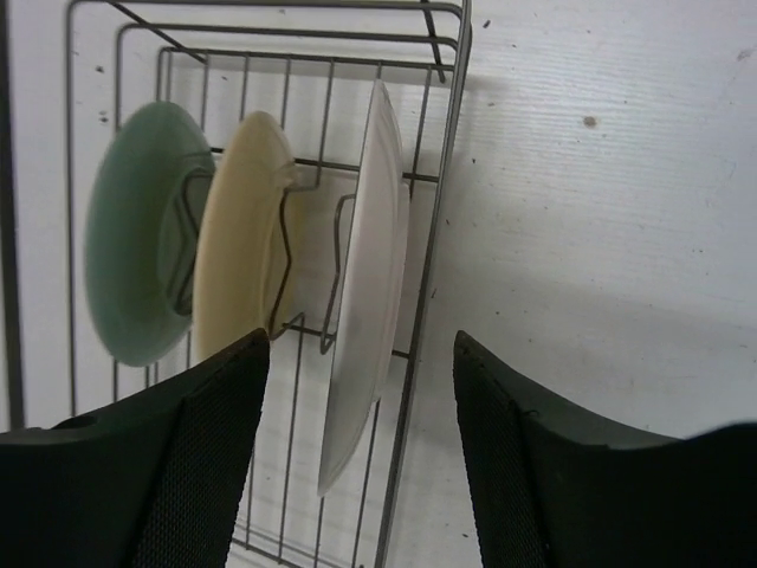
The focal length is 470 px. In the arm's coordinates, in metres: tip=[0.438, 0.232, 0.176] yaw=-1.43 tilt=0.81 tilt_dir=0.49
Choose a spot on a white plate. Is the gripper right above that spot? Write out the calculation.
White plate: at (367, 308)
Going straight down, the gripper lands at: (359, 342)
Error right in the image ≈ 0.001 m
Error up in the image ≈ 0.011 m
Image right, in the arm's axes = (cos(yaw), sin(yaw)) = (cos(-1.43), sin(-1.43)) = (0.140, -0.990)
Image up, in the arm's axes = (-sin(yaw), cos(yaw)) = (0.990, 0.140)
Move = error right × image right + error up × image up = 0.001 × (0.140, -0.990) + 0.011 × (0.990, 0.140) = (0.011, 0.001) m
New position = tip + move = (0.438, 0.232) + (0.011, 0.001) = (0.449, 0.233) m
Length of the move = √(0.011² + 0.001²) = 0.011 m
Lined up (within 0.02 m)? 0.011 < 0.02, so yes
